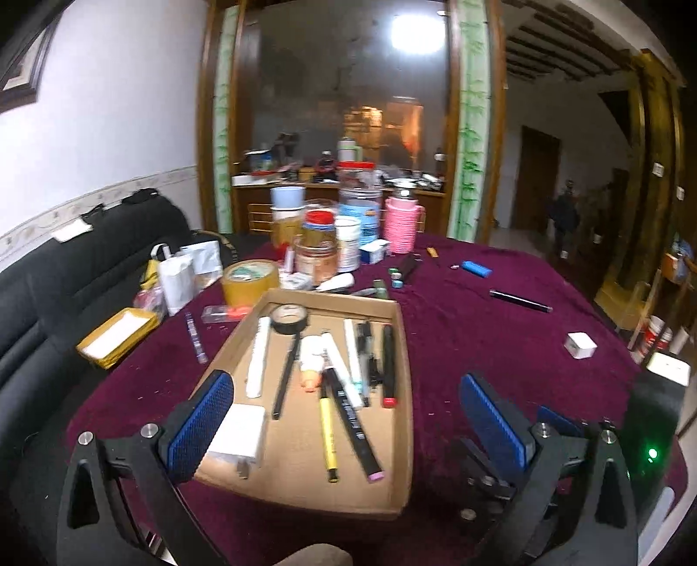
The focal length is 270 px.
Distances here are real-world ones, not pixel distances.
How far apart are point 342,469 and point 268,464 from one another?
0.221 feet

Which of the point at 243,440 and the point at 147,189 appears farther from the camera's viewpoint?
the point at 147,189

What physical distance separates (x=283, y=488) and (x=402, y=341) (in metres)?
0.213

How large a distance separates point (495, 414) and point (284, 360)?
11.12 inches

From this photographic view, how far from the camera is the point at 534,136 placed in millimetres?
3236

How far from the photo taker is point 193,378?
11.00 inches

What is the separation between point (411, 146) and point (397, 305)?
4.089 feet

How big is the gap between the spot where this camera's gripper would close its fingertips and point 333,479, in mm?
137

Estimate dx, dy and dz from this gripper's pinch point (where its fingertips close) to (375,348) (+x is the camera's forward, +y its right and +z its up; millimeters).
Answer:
(219, 38, -39)

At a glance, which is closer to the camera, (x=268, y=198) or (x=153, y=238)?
(x=153, y=238)

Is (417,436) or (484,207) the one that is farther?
(484,207)

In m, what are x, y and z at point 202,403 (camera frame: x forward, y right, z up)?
(0.078, -0.050, -0.039)

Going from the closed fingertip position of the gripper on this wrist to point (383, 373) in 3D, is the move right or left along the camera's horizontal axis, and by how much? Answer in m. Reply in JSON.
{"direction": "right", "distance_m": 0.043}

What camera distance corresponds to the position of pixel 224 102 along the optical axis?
1226mm

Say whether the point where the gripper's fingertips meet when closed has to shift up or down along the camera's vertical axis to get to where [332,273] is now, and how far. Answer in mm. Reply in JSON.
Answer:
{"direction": "up", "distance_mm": 70}

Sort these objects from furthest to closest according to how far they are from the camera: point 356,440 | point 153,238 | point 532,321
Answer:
point 153,238
point 532,321
point 356,440

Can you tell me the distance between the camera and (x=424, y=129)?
1216 millimetres

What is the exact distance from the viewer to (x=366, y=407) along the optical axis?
26.4 cm

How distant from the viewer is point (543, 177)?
354.1cm

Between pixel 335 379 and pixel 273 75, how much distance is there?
1.696m

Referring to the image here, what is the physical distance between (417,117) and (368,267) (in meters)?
1.125

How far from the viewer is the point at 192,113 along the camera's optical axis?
1250mm

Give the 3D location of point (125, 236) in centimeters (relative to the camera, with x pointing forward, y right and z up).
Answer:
(88.9, -100.6, 25.5)

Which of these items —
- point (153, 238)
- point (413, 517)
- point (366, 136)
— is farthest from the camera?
point (366, 136)

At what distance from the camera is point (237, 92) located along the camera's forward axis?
112.8 centimetres

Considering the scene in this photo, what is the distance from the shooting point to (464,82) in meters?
1.022

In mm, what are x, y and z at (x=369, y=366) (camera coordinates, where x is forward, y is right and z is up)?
(313, 27, -89)
